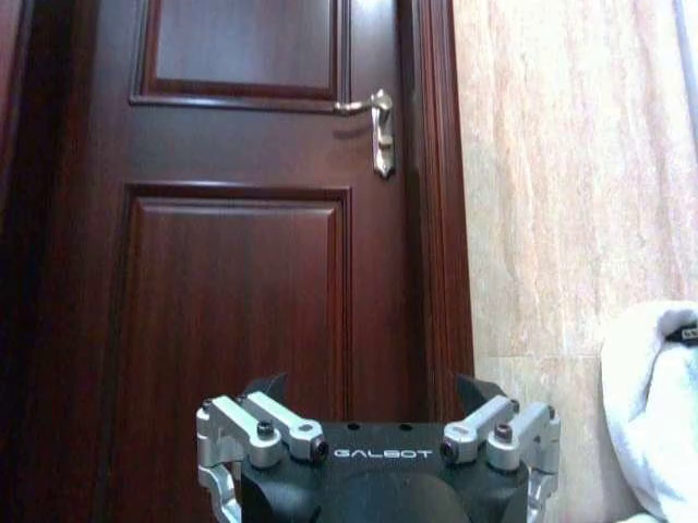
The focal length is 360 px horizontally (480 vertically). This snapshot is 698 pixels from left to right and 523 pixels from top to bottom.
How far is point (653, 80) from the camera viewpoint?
723mm

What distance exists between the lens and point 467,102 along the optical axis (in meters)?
0.67

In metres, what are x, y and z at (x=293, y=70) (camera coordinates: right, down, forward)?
(-0.128, -0.312, 0.754)

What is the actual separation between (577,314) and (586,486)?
8.40 inches

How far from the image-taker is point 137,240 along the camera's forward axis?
666mm

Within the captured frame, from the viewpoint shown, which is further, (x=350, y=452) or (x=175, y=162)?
(x=175, y=162)

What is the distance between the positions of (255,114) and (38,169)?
380 millimetres

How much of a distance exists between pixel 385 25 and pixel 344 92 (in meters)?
0.16

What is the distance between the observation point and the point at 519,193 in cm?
65.7

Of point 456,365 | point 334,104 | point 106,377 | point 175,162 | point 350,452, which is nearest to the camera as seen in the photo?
point 350,452

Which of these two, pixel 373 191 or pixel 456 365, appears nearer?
pixel 456 365

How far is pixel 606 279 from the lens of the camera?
64.8cm

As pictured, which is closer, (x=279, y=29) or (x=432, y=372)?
(x=432, y=372)

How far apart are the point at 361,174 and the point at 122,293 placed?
48.1 centimetres

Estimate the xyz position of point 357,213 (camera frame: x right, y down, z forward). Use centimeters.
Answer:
(0.5, -8.1, 72.2)

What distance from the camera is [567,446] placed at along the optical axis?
0.59 meters

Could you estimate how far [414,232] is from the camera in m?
0.68

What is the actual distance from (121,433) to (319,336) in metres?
0.36

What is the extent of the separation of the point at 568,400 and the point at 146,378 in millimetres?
736

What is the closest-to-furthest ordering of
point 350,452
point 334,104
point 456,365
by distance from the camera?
point 350,452
point 456,365
point 334,104

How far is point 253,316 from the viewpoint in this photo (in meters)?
0.67

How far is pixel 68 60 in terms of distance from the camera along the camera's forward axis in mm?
686

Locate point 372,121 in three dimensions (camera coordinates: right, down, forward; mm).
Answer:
(38, -229, 750)
